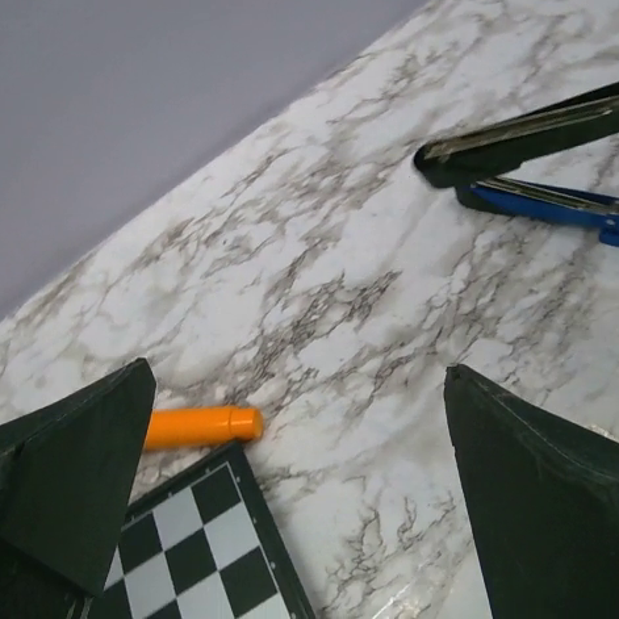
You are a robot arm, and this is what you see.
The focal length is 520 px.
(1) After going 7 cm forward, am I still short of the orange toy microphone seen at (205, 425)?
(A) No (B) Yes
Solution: B
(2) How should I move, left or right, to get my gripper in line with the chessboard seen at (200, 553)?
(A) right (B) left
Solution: B
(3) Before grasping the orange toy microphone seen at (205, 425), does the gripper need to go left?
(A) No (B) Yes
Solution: B
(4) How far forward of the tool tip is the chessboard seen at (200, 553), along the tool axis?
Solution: 2.3 cm.
